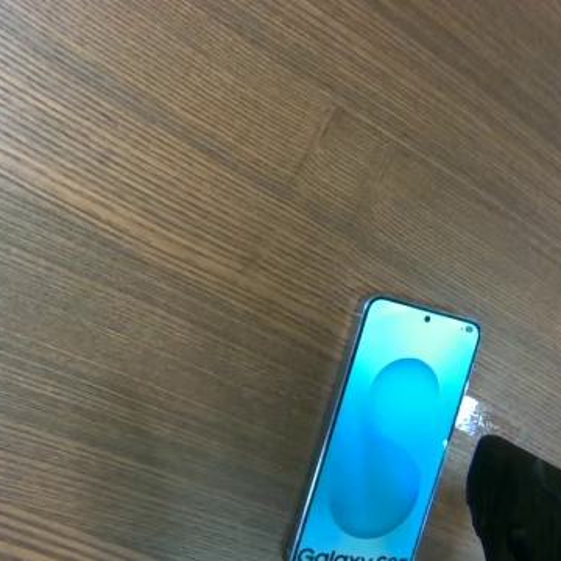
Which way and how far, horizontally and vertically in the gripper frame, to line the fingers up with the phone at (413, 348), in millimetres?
It's 90 millimetres right and 67 millimetres down.
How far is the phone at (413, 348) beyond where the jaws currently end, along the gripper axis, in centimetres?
Still 13.8 centimetres.
